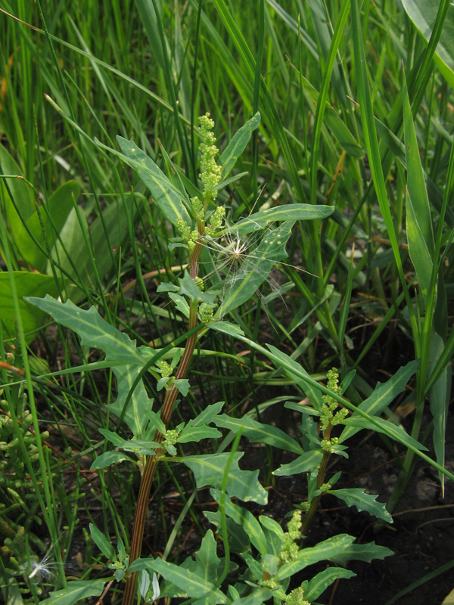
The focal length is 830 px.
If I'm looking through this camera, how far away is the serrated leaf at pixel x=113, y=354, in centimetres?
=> Approximately 24.2 centimetres.
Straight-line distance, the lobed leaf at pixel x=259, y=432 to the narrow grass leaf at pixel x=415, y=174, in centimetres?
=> Looks like 10.3 centimetres.
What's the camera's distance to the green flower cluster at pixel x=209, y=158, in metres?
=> Maybe 0.249 metres.
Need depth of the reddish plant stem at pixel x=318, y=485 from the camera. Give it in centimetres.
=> Its depth is about 28.3 centimetres.
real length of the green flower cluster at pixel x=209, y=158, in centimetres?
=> About 2.6 centimetres, I think.
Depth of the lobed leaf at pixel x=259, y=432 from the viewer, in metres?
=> It's about 0.273 metres away.
